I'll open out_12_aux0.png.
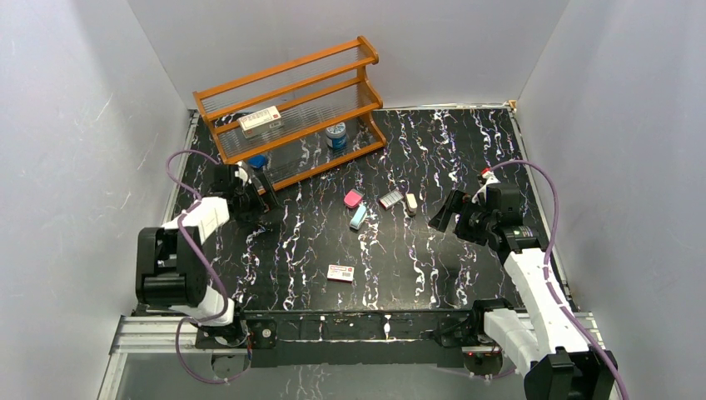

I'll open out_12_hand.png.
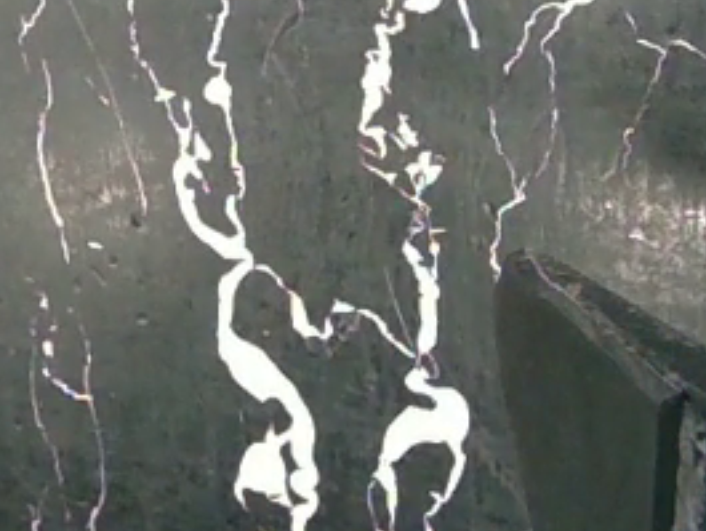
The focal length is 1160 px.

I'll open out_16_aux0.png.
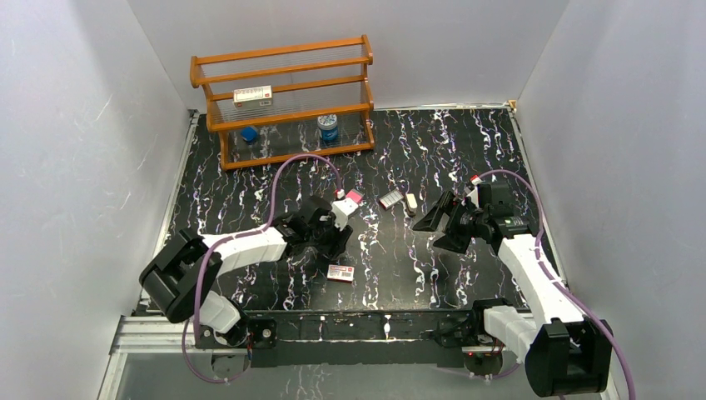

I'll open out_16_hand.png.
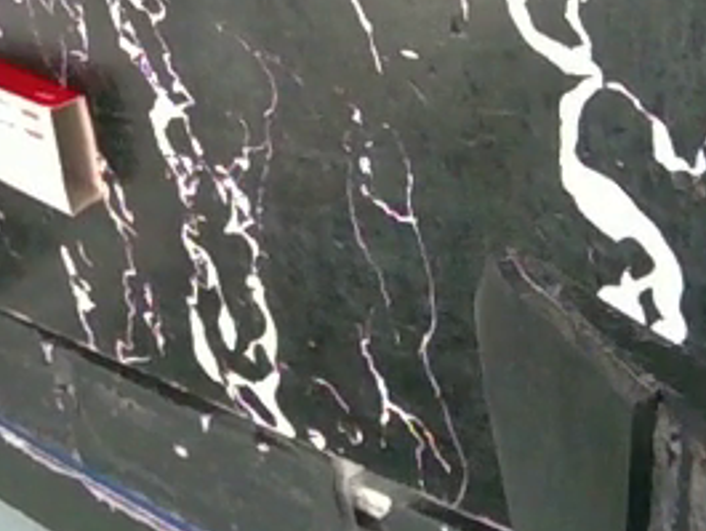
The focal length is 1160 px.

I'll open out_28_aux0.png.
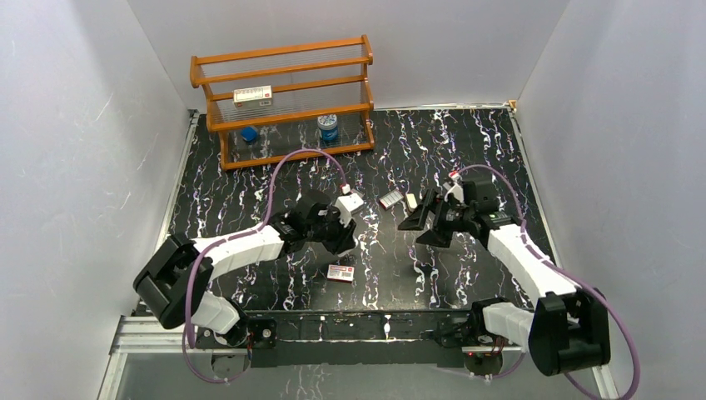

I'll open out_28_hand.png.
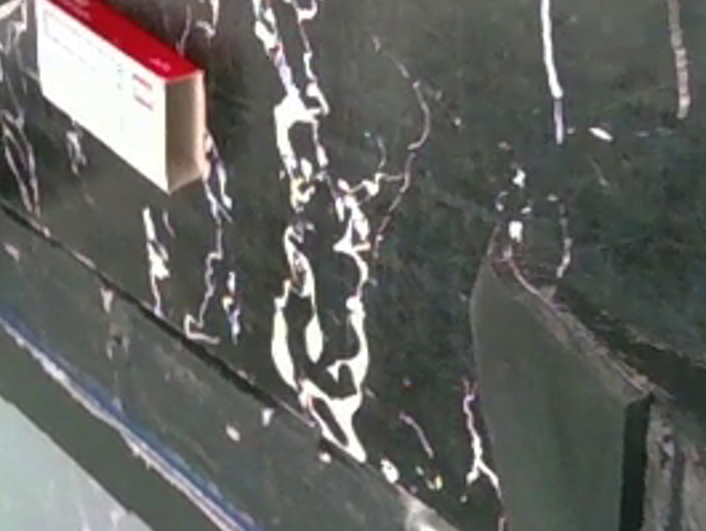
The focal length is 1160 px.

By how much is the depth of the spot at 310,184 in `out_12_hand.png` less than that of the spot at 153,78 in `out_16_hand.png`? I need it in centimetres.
5.0 centimetres.
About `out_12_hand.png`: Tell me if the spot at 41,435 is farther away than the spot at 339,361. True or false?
True.
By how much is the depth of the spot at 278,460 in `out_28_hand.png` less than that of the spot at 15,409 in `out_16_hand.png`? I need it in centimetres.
11.4 centimetres.
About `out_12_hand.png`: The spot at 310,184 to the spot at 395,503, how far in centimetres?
8.0 centimetres.
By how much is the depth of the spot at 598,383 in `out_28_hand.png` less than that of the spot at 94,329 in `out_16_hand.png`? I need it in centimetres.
31.5 centimetres.
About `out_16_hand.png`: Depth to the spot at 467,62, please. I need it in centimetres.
24.8 centimetres.
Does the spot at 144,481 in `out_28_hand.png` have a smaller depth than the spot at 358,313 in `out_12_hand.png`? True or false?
False.
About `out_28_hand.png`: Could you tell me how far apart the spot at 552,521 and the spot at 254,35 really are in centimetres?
20.5 centimetres.
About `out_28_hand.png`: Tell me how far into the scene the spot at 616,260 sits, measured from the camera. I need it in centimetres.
24.5 centimetres.
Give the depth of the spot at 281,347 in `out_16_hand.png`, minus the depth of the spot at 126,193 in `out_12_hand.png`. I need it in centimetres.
5.4 centimetres.
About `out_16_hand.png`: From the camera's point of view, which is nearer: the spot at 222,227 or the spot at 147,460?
The spot at 222,227.
